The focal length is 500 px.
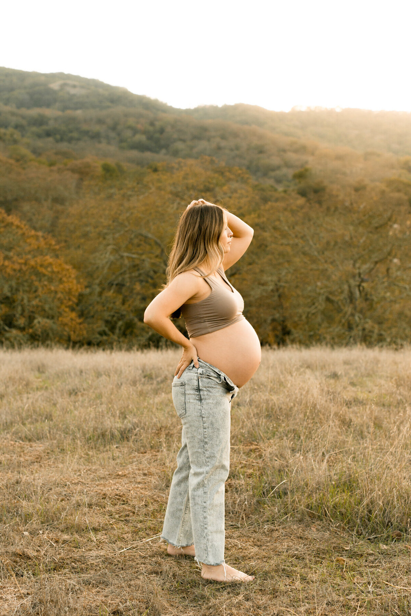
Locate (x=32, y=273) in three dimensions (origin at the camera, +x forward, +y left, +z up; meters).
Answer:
(15.07, 5.21, 1.03)

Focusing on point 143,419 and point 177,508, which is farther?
point 143,419

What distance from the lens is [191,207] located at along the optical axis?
2.51 m

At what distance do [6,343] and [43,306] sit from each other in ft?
5.59

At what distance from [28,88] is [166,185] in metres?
69.0

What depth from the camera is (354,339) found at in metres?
14.1

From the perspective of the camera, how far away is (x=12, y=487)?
3537 mm

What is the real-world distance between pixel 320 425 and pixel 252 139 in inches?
1908

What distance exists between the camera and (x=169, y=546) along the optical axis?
9.43ft

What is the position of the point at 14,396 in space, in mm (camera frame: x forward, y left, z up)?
(5914, 2254, -1047)

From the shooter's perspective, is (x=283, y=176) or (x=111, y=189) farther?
(x=283, y=176)

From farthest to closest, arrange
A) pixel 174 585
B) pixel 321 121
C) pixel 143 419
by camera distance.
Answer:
pixel 321 121, pixel 143 419, pixel 174 585

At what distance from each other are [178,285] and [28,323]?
1375 cm

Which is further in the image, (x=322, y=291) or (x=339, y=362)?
(x=322, y=291)

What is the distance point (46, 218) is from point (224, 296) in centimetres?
2023

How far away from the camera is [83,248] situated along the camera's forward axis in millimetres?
18469

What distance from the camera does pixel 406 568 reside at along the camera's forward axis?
2.64 m

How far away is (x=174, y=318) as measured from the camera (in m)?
2.69

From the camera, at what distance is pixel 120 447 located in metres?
4.37

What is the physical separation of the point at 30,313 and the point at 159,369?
29.9ft

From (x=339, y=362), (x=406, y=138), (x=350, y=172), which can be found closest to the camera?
(x=339, y=362)

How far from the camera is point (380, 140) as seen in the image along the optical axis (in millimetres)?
48688

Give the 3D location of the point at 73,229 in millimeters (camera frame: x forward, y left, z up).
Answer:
(19609, 5178, 3096)
